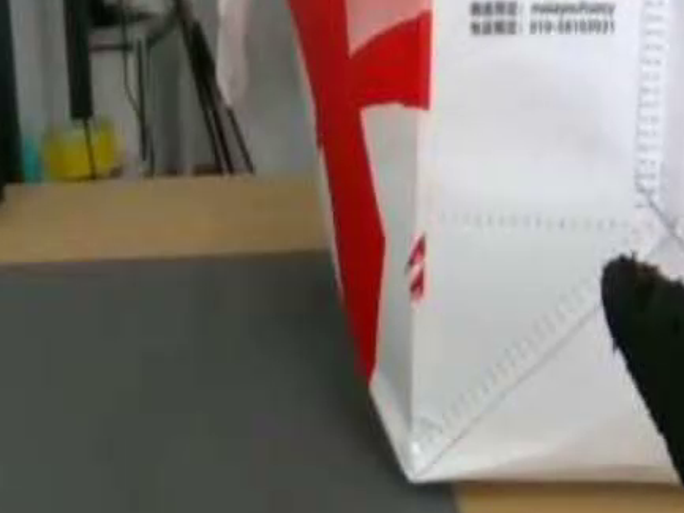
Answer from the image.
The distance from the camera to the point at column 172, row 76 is 278.0 cm.
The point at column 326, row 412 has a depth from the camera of 44.6 cm.
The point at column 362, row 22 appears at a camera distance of 36.3 cm.
